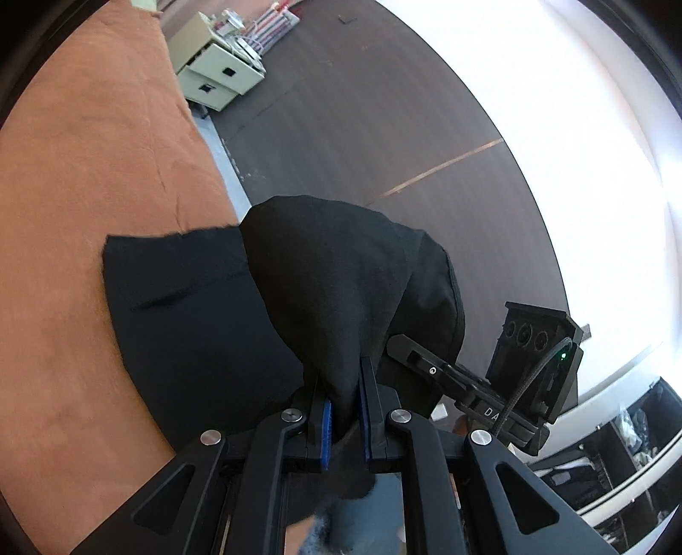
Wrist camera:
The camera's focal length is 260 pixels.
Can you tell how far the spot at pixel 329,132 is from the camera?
About 36.5 inches
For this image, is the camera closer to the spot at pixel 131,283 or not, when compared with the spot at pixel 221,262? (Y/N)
Y
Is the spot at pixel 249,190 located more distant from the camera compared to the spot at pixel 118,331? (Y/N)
Y
